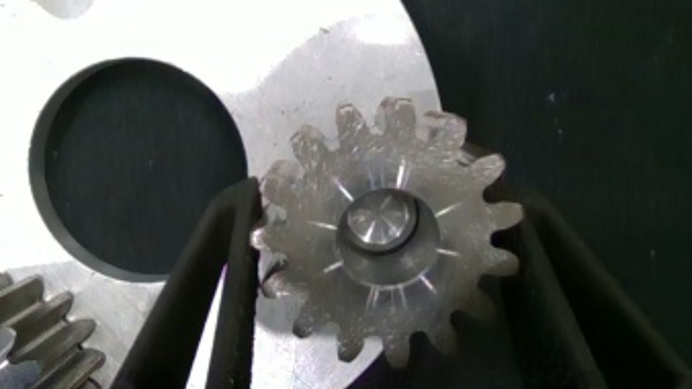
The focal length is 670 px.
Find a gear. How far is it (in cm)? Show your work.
Location: (381, 220)
Edge pixels: (374, 336), (404, 100)
Apparent span = √((404 − 374)² + (336 − 100)²) = 238 px
True span ≈ 3.7 cm
Distance = focal length × true span ÷ apparent span = 670 × 3.7 ÷ 238 = 10.4 cm
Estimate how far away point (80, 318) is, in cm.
15.5
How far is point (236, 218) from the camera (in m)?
0.11
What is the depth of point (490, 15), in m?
0.14
